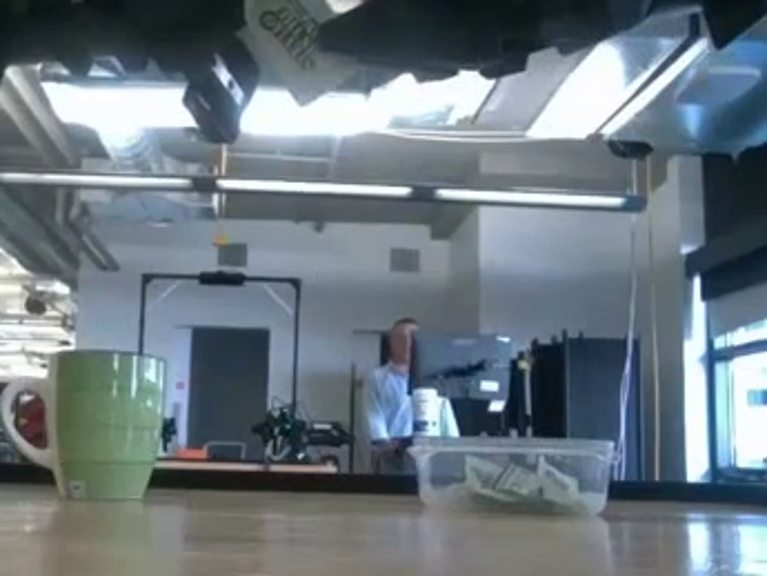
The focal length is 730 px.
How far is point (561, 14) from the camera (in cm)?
32.7
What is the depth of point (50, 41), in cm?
38.0
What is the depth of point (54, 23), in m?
0.367
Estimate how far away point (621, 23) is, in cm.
26.5
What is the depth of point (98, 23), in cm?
35.3
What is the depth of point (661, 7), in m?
0.344
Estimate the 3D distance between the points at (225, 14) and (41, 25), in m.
0.103
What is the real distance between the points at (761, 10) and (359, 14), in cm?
19.0
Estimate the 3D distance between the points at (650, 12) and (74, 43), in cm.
28.4
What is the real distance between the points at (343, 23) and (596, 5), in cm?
11.1
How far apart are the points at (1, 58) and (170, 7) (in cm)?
13.7
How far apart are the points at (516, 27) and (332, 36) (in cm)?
8.0
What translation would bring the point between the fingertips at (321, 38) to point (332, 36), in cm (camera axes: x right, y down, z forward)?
0.5, 0.1, -0.5
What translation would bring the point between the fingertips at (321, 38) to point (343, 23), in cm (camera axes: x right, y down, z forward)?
1.0, -0.3, -0.7
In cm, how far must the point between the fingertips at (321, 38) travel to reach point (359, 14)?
2.0
